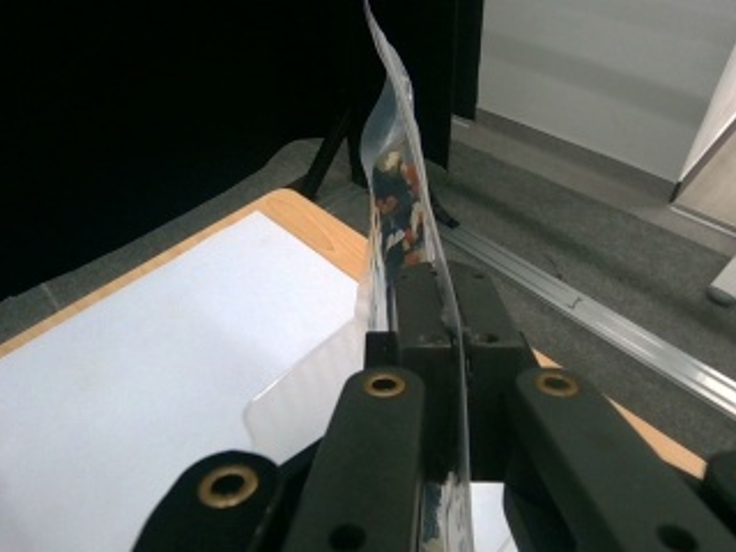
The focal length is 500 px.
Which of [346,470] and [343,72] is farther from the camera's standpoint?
[343,72]

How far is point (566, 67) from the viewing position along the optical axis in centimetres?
152.6

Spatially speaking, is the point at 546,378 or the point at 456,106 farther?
the point at 456,106

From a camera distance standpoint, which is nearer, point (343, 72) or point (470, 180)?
point (343, 72)

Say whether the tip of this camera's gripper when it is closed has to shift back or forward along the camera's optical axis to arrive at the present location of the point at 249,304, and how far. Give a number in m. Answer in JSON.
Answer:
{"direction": "forward", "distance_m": 0.397}

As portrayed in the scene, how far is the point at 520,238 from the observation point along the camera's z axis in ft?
4.81

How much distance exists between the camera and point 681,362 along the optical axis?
1132 mm

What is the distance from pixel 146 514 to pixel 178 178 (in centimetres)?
122.9

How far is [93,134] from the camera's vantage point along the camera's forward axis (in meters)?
1.22

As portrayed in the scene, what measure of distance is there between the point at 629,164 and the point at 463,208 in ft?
1.81

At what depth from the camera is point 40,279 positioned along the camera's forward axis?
4.341 ft

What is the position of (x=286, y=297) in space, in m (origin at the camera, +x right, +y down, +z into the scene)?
(-0.082, 0.022, 0.512)

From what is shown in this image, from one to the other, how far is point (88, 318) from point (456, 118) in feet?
5.57

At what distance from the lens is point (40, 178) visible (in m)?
1.20

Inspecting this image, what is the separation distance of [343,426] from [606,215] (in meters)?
1.63

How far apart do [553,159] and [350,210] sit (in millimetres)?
734

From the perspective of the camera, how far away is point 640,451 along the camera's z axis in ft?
0.18

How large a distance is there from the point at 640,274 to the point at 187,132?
1.30 metres

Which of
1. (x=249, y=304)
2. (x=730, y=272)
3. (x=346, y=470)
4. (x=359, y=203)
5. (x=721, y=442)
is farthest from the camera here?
(x=359, y=203)

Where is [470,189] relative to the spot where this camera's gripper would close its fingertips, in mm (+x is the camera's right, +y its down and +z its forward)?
(325, -292, 1527)

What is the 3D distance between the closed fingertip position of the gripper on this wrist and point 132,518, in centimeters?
36.3

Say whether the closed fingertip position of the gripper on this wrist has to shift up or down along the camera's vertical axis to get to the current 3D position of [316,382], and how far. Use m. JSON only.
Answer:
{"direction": "down", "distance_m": 0.070}

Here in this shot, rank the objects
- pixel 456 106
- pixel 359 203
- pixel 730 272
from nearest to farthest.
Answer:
pixel 730 272 → pixel 359 203 → pixel 456 106

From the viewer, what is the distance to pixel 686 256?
1355 millimetres

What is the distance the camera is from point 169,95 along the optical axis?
129.8 cm

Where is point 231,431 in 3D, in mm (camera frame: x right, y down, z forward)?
(-111, 126, 413)

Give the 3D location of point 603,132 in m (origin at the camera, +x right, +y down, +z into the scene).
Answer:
(0.759, -0.463, 1.562)
